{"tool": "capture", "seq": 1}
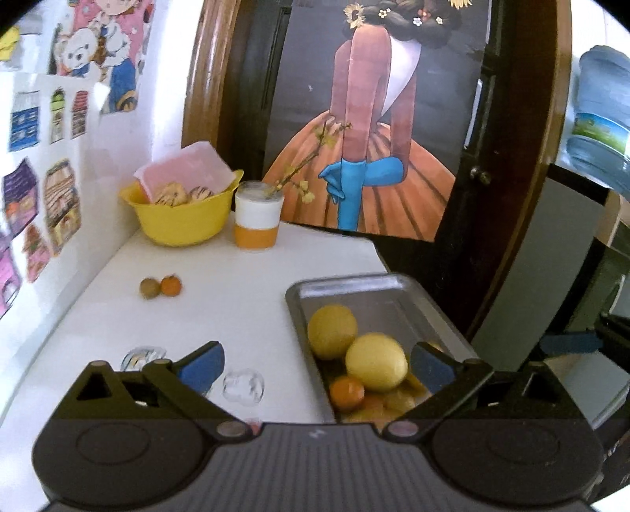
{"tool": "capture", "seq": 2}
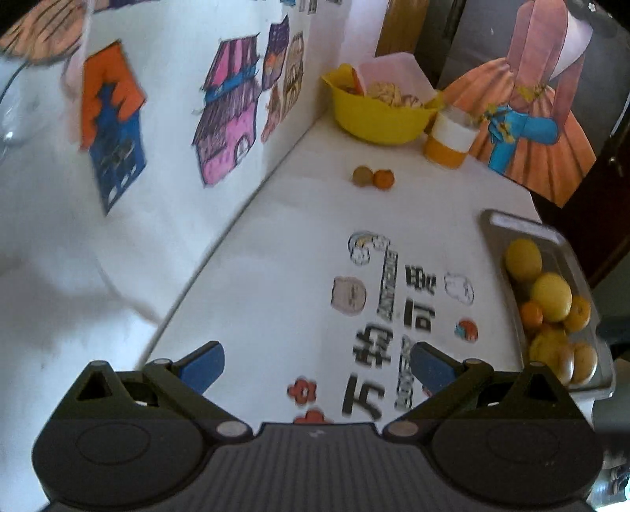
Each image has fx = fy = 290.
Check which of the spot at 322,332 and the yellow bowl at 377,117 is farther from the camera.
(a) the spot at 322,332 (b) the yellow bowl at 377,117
(b) the yellow bowl at 377,117

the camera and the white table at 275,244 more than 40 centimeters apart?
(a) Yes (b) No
(b) No

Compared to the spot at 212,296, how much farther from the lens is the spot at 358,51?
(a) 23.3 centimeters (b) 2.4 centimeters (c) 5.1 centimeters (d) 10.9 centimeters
(a) 23.3 centimeters

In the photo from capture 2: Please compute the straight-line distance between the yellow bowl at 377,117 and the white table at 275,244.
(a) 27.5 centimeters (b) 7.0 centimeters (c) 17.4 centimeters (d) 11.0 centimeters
(a) 27.5 centimeters

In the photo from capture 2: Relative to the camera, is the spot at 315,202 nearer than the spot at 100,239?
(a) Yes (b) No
(b) No

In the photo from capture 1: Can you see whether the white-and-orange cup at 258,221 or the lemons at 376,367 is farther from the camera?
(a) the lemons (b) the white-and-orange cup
(b) the white-and-orange cup

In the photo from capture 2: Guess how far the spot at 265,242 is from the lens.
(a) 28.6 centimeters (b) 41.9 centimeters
(a) 28.6 centimeters

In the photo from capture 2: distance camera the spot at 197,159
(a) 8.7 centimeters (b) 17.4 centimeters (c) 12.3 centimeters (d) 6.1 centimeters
(b) 17.4 centimeters

